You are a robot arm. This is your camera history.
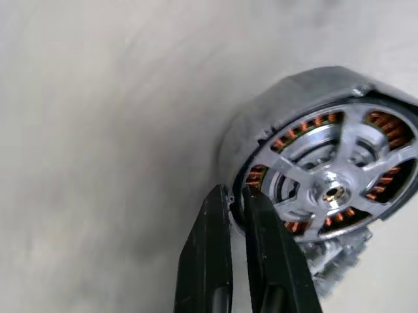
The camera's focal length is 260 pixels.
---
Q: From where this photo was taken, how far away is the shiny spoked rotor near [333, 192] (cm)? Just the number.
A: 10.2
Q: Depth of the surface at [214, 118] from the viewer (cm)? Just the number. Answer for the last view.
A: 10.7
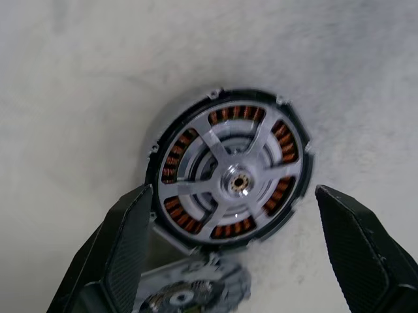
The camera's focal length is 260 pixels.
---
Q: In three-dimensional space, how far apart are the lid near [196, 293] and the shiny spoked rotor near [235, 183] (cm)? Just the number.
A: 6.7
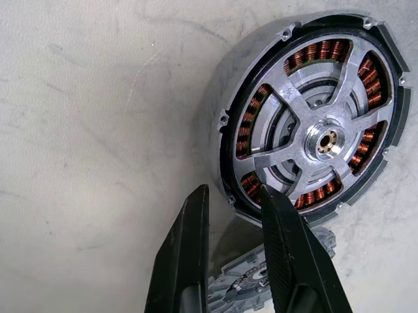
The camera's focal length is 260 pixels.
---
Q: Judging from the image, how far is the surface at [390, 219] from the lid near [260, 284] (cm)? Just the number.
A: 12.7
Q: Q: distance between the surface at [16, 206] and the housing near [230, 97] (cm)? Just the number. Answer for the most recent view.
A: 9.9
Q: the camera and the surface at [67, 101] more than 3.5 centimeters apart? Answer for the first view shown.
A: Yes
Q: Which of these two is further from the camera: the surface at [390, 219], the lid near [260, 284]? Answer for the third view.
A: surface at [390, 219]
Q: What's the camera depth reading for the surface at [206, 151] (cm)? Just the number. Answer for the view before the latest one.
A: 12.3
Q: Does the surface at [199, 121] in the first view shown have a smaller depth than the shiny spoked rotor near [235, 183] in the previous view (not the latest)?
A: Yes
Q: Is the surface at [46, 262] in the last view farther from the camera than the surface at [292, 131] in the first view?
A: Yes
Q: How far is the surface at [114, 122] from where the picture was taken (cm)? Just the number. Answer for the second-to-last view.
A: 12.6
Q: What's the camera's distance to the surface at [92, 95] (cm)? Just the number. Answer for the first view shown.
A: 8.9
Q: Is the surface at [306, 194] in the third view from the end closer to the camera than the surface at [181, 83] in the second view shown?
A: Yes
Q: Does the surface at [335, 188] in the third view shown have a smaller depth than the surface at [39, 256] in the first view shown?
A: No
